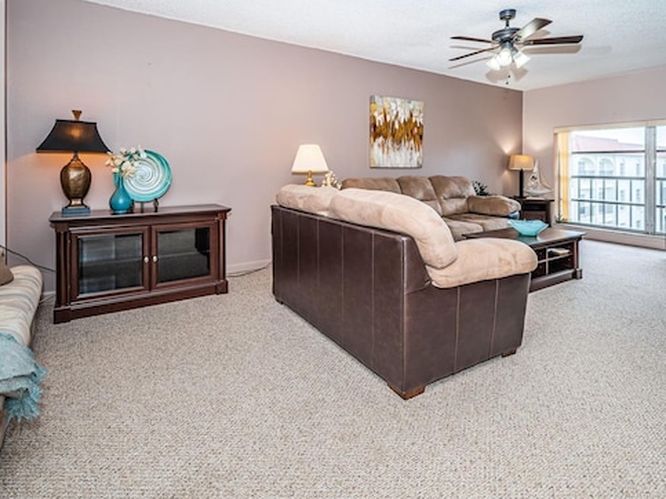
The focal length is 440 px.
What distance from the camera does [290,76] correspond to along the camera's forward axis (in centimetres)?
473

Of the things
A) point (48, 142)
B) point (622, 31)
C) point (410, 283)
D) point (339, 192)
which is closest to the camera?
point (410, 283)

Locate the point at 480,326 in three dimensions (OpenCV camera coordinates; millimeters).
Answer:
(763, 396, 2301)

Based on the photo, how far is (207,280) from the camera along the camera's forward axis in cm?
379

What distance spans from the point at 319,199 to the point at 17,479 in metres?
1.95

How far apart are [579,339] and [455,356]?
112 centimetres

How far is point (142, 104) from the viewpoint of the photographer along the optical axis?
387 cm

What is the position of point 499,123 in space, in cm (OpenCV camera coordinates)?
(267, -202, 711)

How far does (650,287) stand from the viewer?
158 inches

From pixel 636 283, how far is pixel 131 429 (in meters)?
4.36

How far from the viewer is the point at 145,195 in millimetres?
3782

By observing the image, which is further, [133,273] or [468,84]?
[468,84]

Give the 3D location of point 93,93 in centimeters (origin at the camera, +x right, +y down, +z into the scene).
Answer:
(-201, -131, 364)

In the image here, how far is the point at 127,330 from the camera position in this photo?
9.80 feet

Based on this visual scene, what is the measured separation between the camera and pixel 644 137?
6239 mm

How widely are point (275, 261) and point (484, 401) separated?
6.28 feet

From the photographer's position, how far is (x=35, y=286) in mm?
2655

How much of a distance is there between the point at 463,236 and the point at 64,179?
12.0 ft

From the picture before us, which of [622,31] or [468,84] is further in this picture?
[468,84]

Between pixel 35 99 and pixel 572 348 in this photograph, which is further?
pixel 35 99

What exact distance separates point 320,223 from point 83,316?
6.39 feet

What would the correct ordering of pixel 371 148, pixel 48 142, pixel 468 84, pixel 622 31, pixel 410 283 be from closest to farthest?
pixel 410 283 < pixel 48 142 < pixel 622 31 < pixel 371 148 < pixel 468 84

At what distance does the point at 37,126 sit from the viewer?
3.44 meters
